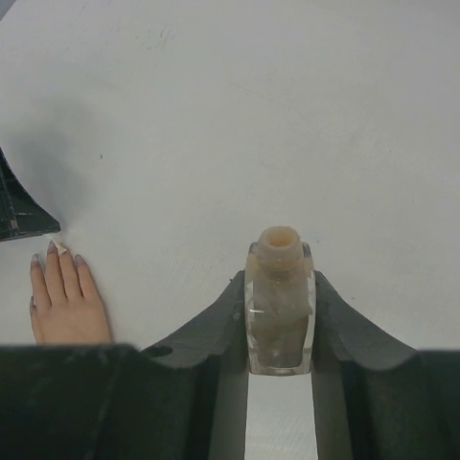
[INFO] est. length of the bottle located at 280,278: 4.5 centimetres
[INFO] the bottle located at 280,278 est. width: 2.0 centimetres
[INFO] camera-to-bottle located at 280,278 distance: 11.0 centimetres
